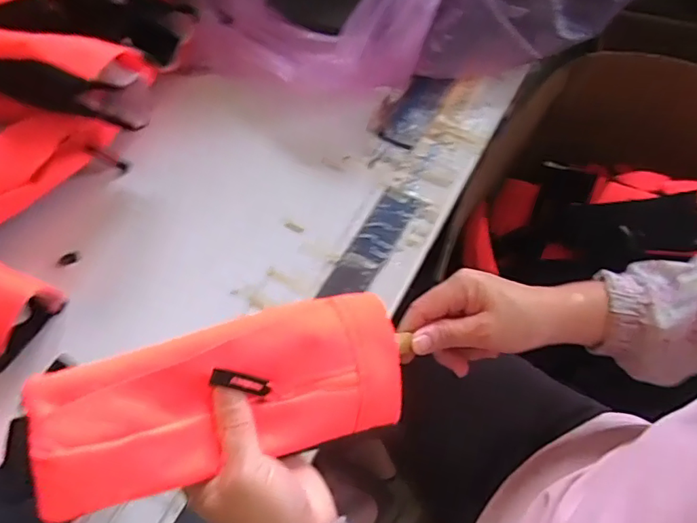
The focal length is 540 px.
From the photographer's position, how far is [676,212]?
0.853 m

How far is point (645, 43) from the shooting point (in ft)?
4.171

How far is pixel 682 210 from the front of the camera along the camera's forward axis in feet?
2.792

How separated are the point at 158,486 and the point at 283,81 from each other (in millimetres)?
413

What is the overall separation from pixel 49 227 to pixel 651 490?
0.547m

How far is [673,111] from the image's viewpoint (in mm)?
933

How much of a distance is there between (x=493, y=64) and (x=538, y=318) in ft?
1.108

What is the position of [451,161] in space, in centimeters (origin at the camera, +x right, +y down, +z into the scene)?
(11.2, -10.7, 57.5)

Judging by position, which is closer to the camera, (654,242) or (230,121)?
(230,121)

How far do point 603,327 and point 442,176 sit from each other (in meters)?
0.246

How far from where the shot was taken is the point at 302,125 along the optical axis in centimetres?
58.0

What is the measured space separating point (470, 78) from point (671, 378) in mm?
380

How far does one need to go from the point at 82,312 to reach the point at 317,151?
0.936 ft

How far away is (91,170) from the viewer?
56.3 cm

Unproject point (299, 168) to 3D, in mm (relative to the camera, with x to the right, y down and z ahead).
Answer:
(-51, -100, 585)

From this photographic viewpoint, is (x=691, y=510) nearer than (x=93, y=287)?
Yes

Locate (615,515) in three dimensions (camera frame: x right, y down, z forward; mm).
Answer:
(145, 138, 280)

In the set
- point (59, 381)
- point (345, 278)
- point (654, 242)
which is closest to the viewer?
point (59, 381)

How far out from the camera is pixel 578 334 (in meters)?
0.391

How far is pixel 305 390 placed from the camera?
35.5cm

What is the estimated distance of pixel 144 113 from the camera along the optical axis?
0.541 meters

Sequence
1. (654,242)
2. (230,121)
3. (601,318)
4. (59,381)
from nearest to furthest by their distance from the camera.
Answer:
(59,381), (601,318), (230,121), (654,242)
